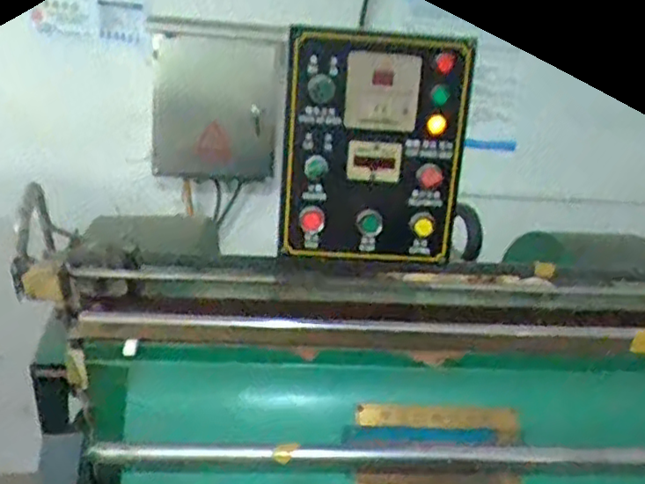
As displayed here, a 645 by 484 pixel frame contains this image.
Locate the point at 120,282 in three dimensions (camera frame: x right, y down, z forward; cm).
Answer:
(-27.7, 5.6, 90.6)

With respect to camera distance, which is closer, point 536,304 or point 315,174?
point 315,174

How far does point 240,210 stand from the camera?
225.3cm

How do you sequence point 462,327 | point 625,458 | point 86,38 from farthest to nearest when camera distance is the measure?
point 86,38 → point 462,327 → point 625,458

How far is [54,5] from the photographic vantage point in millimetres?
2076

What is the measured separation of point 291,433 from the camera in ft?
2.93

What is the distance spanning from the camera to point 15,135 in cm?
216.7

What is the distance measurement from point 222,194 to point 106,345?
1.43 metres

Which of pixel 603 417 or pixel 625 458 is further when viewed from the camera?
pixel 603 417

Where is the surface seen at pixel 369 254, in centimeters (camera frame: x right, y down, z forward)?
(5.3, 1.4, 74.2)

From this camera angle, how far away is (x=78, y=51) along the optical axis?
2093 mm

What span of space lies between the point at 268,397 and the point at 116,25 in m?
1.58

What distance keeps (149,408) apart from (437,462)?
386 mm

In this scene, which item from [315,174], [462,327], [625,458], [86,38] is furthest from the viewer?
[86,38]

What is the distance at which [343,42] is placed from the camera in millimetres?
666

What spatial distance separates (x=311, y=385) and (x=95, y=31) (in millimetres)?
1609

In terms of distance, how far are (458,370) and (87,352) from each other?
1.664ft

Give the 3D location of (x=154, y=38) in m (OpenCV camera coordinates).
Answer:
(-0.506, -0.614, 1.985)

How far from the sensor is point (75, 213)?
2.20 metres

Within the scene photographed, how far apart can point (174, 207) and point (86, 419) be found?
1.31 metres

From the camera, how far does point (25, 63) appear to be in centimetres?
211.2

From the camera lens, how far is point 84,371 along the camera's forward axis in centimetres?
87.8

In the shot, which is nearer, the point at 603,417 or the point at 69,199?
the point at 603,417
